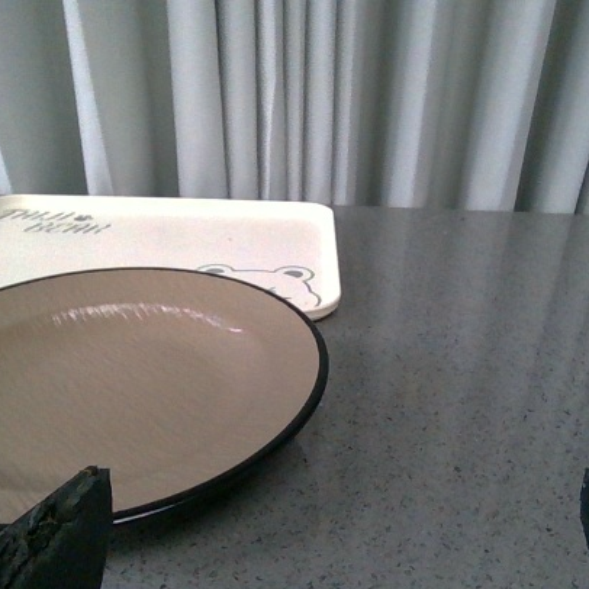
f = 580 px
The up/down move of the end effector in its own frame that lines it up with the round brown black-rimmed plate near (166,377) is 10 cm down.
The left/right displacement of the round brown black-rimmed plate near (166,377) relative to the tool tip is 8 cm to the left.
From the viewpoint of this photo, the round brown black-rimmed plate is 32 cm away.
